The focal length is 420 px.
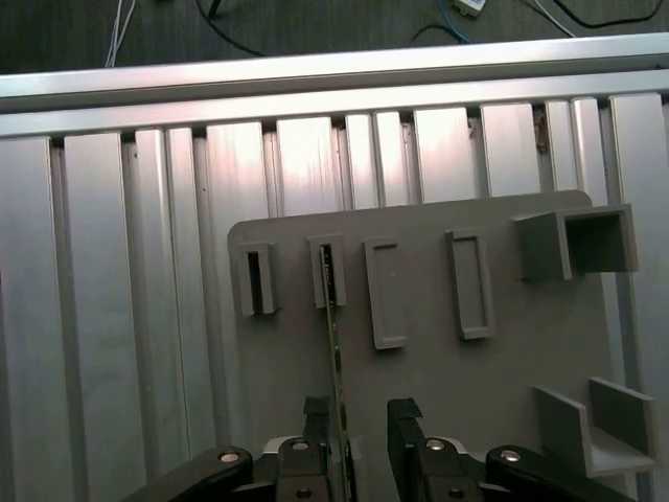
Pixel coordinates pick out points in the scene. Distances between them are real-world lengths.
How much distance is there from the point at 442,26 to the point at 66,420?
122.7cm

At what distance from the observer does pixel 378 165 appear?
0.786 feet

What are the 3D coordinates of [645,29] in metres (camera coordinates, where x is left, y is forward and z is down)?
(-0.880, 1.154, -0.640)

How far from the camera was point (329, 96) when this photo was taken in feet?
0.78

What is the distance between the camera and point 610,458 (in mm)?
197

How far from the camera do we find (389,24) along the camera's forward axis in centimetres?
110.9

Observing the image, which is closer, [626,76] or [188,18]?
[626,76]

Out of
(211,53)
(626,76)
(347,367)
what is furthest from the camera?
(211,53)

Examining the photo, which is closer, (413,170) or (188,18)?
(413,170)

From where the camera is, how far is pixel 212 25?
1.09m

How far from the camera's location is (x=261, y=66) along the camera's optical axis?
9.30 inches

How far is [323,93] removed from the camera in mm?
238

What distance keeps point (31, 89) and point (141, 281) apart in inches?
4.89

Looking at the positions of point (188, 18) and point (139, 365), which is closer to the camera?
point (139, 365)

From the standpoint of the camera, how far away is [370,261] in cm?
21.7

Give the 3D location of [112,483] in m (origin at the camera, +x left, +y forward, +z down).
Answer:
(0.121, 0.224, 0.124)

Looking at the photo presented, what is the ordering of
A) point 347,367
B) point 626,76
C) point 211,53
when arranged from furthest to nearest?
point 211,53 > point 626,76 > point 347,367

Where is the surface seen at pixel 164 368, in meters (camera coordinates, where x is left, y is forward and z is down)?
(0.093, 0.229, 0.062)

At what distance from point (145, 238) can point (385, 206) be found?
0.447ft

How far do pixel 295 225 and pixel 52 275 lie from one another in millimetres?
139

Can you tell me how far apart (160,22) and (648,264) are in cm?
123.2

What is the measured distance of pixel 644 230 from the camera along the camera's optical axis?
0.24 meters

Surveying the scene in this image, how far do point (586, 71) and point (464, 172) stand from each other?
0.329 ft
